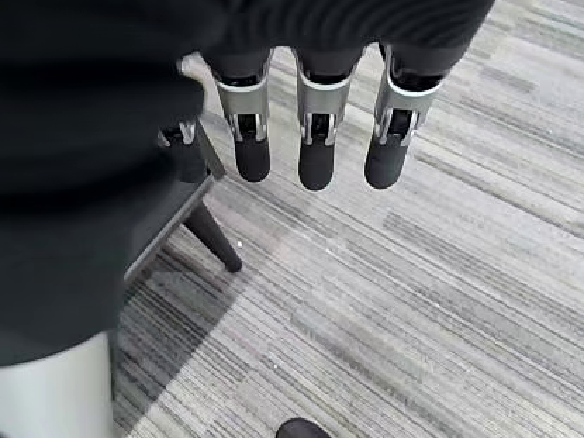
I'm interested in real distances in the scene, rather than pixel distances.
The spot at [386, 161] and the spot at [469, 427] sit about 470 mm from each other.
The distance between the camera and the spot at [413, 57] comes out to 100 mm.
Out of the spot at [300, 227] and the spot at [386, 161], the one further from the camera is the spot at [300, 227].
